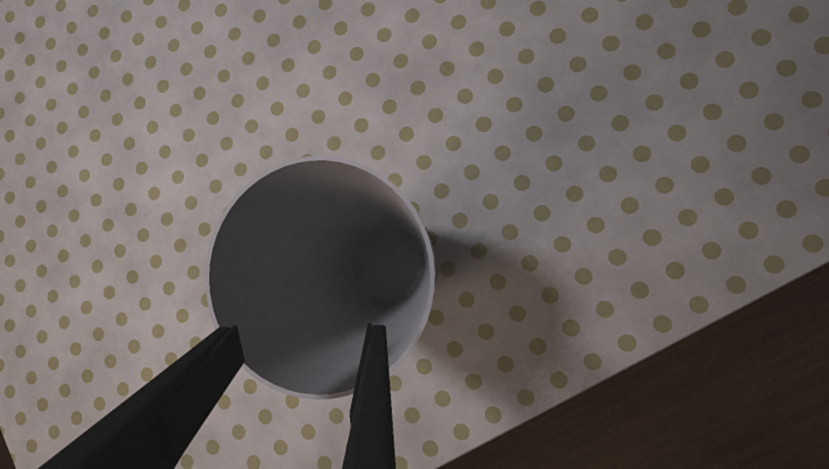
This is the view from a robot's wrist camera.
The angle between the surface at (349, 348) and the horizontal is 83 degrees.
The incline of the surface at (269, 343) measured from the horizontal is 86 degrees.
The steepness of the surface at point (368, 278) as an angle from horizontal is 0 degrees.
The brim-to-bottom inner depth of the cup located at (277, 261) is 0.129 m.
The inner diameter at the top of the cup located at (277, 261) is 0.091 m.
